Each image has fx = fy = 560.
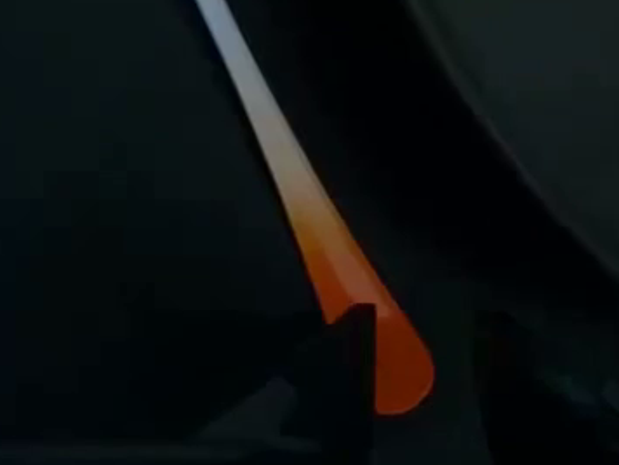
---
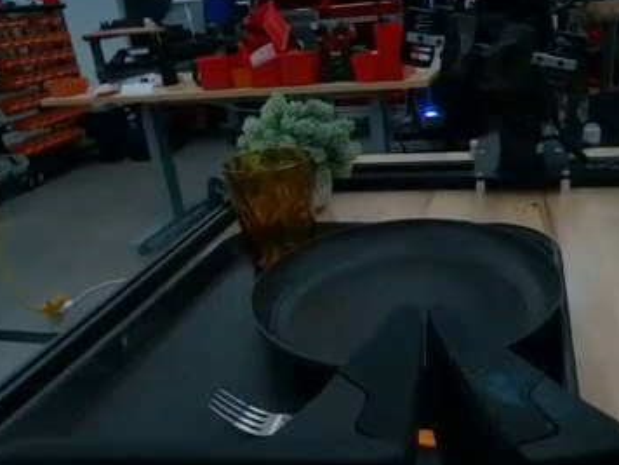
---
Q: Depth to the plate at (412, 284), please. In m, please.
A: 0.51 m
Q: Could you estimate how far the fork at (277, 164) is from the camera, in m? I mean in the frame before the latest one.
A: 0.11 m
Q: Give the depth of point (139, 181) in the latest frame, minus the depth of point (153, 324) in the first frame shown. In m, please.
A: 4.50 m
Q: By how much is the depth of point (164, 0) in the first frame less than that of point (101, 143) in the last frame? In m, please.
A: 5.10 m
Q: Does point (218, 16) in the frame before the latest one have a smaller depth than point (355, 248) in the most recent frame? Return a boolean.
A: true
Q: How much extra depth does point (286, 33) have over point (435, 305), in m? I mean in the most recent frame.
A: 2.02 m
